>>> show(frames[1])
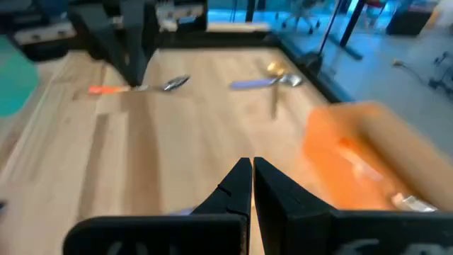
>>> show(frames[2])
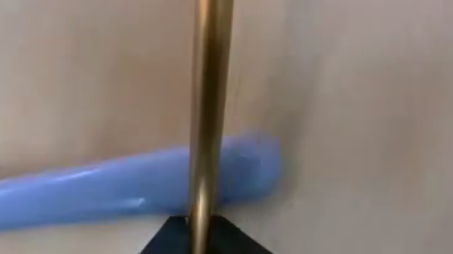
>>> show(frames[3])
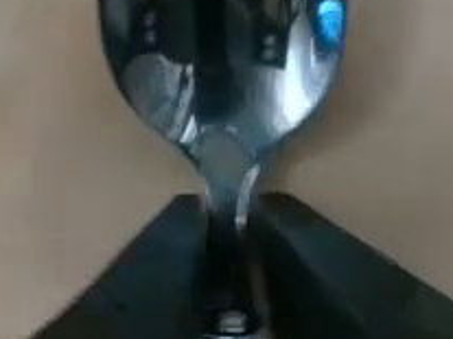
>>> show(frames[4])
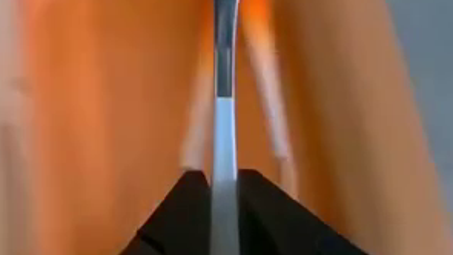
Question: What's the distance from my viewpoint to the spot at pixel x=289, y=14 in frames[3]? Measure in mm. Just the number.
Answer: 83

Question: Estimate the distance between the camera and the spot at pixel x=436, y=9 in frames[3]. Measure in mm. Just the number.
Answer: 89

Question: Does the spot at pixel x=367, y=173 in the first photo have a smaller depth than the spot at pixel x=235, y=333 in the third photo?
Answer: No.

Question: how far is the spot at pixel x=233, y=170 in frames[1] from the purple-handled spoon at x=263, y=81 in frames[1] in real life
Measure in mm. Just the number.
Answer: 412

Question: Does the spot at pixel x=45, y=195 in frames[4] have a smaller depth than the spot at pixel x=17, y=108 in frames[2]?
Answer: No.

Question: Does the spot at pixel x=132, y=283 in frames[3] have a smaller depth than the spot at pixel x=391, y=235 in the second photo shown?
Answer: Yes.

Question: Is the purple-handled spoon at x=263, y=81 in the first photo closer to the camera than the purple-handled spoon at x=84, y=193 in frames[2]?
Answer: No.

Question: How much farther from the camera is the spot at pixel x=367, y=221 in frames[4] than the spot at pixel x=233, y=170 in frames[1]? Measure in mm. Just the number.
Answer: 126

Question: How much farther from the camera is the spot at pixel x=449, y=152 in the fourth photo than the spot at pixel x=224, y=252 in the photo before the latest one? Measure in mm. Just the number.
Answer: 1315

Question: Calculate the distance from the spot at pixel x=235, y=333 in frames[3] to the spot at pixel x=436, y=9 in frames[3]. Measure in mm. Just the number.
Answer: 48

